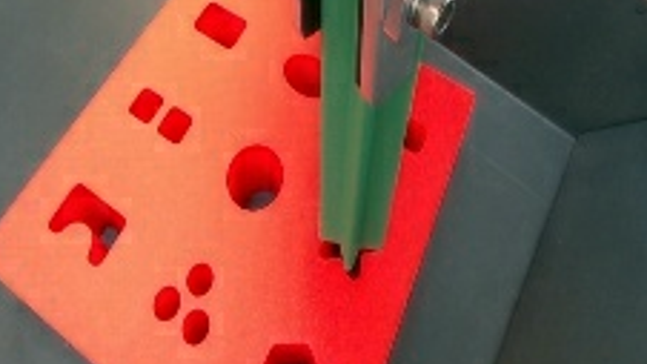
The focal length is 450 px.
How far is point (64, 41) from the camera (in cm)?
38.4
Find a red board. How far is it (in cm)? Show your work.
Position in the image: (150, 236)
Edge pixels: (92, 100), (399, 326)
Size in pixels = sqrt((399 - 92)^2 + (326 - 100)^2) = 381 px
Actual size: about 22.8 cm
Depth = focal length * actual size / size in pixels = 450 * 22.8 / 381 = 26.9 cm
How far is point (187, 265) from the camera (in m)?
0.258
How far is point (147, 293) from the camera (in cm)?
25.1
